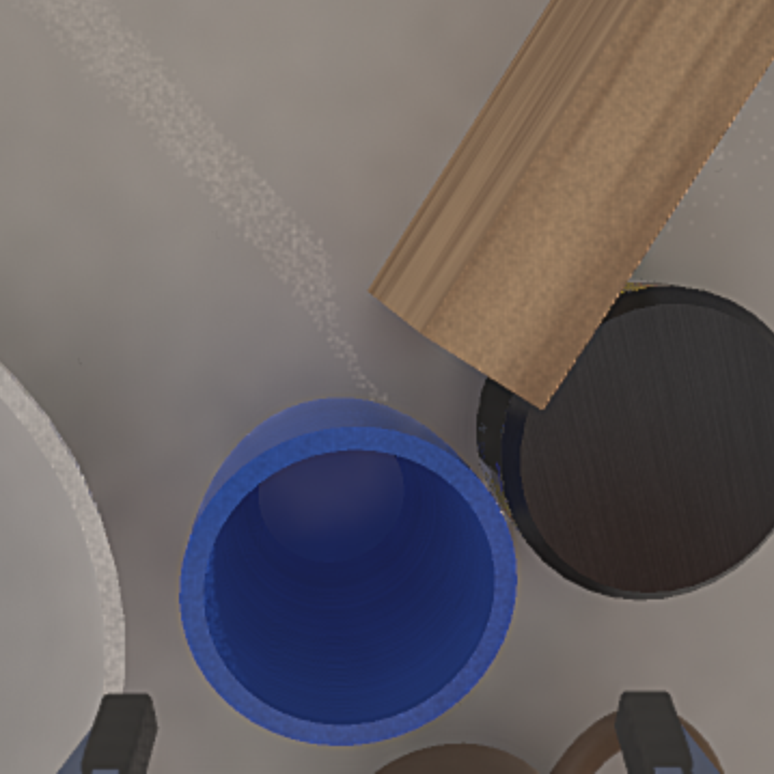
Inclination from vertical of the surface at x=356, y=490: 90 deg
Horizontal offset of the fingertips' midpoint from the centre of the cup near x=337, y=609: 0.8 cm
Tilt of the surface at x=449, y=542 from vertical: 9 deg
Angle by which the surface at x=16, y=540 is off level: 51 deg
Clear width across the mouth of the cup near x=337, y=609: 6.1 cm
